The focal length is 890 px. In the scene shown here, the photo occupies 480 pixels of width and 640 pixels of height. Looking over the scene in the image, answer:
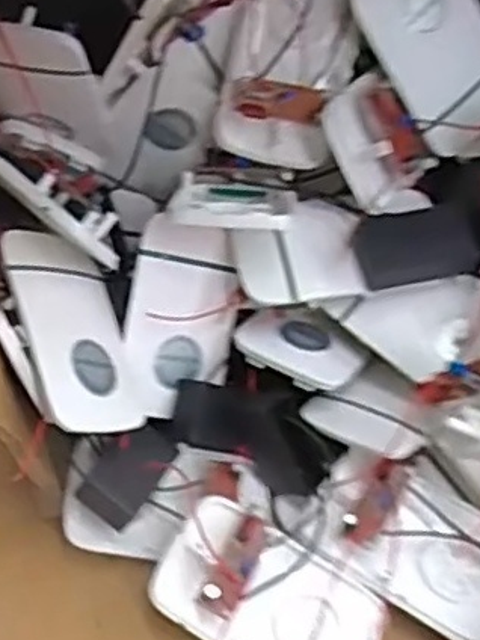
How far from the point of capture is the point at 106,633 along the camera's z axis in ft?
1.281

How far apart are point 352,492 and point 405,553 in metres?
0.034

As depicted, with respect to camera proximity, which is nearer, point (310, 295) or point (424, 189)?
point (310, 295)

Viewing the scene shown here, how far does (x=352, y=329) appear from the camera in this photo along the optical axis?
432mm

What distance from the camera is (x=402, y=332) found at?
0.432m

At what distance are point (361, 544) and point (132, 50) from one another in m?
0.238

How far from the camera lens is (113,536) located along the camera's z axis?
1.304 ft

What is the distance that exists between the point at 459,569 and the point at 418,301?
12.1 cm

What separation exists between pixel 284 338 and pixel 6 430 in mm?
142

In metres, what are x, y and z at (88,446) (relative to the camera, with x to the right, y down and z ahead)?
(-0.072, 0.060, 0.417)

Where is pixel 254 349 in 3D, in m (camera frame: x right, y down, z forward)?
(0.006, 0.014, 0.426)

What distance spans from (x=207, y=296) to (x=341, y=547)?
13.2cm

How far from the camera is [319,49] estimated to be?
43.0cm

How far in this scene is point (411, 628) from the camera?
0.390 m

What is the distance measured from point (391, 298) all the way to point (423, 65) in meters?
0.110

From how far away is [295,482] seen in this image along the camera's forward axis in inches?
17.32

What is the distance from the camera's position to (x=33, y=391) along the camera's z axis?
0.370 metres

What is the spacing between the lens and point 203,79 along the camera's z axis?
42.1cm

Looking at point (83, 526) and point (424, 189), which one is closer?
point (83, 526)

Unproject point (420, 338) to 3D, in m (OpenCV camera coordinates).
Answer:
(0.084, 0.009, 0.433)

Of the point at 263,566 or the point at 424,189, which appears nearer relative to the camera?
the point at 263,566
